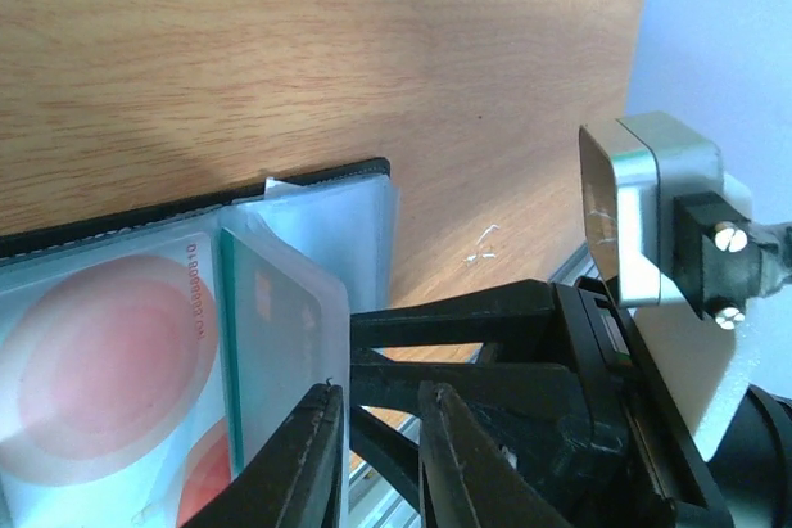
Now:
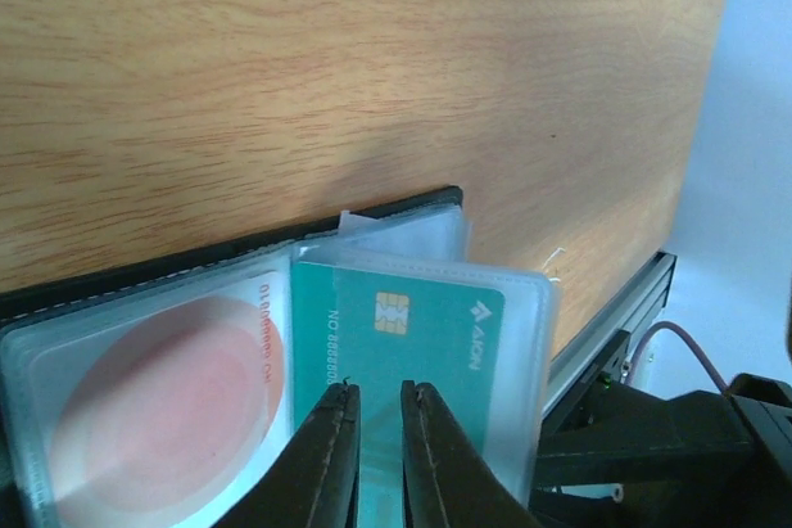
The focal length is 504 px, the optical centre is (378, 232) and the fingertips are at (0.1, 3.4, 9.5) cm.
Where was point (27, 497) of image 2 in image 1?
out of view
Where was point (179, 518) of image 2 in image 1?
[119, 466]
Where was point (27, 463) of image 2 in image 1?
out of view
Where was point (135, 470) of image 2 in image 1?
[71, 418]
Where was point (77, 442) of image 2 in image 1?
[10, 390]
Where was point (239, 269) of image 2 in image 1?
[166, 229]
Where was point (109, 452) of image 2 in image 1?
[44, 400]
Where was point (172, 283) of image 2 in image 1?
[99, 242]
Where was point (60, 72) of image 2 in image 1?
out of view
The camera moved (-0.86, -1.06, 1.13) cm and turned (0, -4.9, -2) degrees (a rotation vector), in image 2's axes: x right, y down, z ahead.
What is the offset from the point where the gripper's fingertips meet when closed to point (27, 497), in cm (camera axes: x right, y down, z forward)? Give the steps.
Same point in image 1: out of view, so can't triangulate
Depth by eye ≈ 8.7 cm
Right of the camera = (x − centre x) × depth ÷ focal length = (27 − 378) × 8.7 ÷ 504 = -6.1 cm
Down from the camera = (y − centre y) × depth ÷ focal length = (497 − 232) × 8.7 ÷ 504 = 4.6 cm
From the fingertips = (right, down, depth) − fingertips = (-6.1, 4.6, 8.7) − (0.1, 3.4, 9.5) = (-6.2, 1.2, -0.8) cm
Between the fingers? no
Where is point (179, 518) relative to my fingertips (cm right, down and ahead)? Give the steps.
Same point in image 1: (119, 466)
Lens distortion: small
With the camera's turn undone = (119, 466) rotated by (0, 4.9, 2) degrees = (164, 449)
Shift in y = 449 − 518 = -69 px
Pixels from centre = 449 − 232 = 217 px
Depth = (focal length × move down − pixels from centre × move ahead) ÷ shift = (504 × (-1.06) − 217 × 1.13) ÷ (-69) = (-534.24 − 245.21) ÷ (-69) = -779.45 ÷ (-69) = 11.3 cm
Right of the camera = (x − centre x) × depth ÷ focal length = (179 − 378) × 11.3 ÷ 504 = -4.5 cm
Down from the camera = (y − centre y) × depth ÷ focal length = (518 − 232) × 11.3 ÷ 504 = 6.4 cm
From the fingertips = (right, down, depth) − fingertips = (-4.5, 6.4, 11.3) − (0.1, 3.4, 9.5) = (-4.6, 3.0, 1.8) cm
Between the fingers? no
